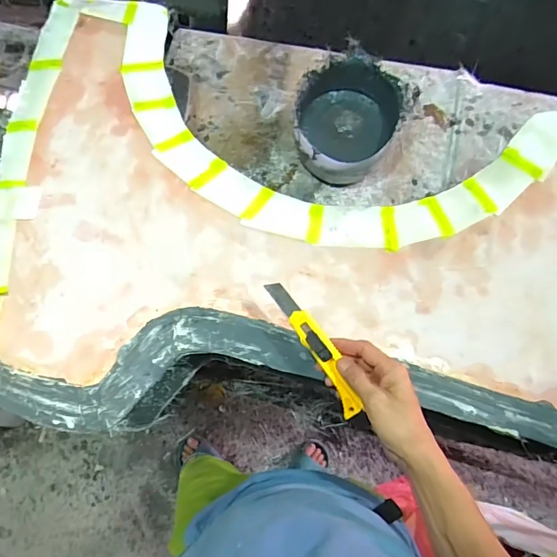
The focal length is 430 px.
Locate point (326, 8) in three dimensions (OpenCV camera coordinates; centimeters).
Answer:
(12.9, -73.7, 131.9)

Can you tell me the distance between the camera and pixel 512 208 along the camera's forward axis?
58.0cm

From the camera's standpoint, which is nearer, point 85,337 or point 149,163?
point 85,337

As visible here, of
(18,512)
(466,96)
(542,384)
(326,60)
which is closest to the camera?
(542,384)

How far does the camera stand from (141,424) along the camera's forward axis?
619 millimetres

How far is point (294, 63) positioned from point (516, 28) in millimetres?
700

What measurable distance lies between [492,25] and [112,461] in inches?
64.40

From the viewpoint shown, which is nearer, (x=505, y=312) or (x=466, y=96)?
(x=505, y=312)

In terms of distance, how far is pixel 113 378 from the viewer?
511 millimetres

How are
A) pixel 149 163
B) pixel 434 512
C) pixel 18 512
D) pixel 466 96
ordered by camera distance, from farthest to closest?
pixel 18 512, pixel 466 96, pixel 149 163, pixel 434 512

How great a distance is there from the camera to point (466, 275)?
0.55 meters

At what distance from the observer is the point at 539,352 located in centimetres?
52.7

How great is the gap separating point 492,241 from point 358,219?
0.554ft

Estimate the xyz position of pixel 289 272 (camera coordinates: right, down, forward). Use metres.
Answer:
(0.013, -0.003, 0.564)

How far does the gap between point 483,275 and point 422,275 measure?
7.5 centimetres

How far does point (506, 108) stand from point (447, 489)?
2.290ft

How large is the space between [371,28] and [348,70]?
2.229ft

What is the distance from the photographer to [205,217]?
0.58 meters

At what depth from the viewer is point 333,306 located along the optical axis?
54.8cm

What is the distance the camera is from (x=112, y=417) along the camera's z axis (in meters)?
0.50

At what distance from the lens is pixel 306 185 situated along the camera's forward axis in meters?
0.80

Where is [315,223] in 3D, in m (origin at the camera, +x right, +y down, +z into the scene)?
(0.048, -0.067, 0.584)
